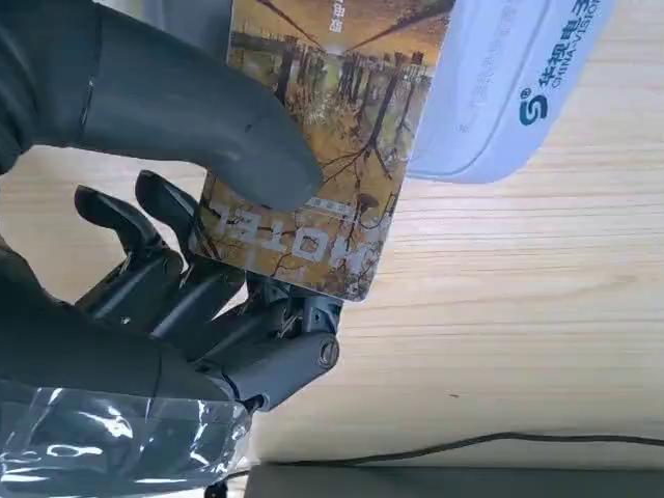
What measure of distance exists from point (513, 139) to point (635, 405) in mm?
262

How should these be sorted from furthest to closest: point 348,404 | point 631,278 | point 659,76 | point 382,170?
point 348,404 → point 631,278 → point 659,76 → point 382,170

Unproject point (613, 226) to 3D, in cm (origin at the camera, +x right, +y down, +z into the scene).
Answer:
(12.0, -0.9, 19.8)

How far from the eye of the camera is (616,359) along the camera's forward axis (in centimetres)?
27.0

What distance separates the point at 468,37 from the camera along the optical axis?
0.121 m

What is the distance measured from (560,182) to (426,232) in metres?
0.056

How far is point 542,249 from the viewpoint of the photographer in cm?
20.9

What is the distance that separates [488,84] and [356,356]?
0.612 feet

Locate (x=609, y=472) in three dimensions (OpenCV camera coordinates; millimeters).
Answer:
(232, 188, 387)

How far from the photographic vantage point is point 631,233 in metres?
0.201

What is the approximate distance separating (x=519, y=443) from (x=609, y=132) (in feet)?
0.905

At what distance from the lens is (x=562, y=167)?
0.584 ft

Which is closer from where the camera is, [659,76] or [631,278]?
[659,76]

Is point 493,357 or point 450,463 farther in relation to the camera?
point 450,463

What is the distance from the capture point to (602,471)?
0.389 metres

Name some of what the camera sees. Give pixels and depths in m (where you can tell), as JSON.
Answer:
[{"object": "white sensor", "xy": [513, 83], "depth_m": 0.128}, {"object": "card", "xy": [320, 157]}]

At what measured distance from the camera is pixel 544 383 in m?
0.292

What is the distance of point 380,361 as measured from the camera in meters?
0.280
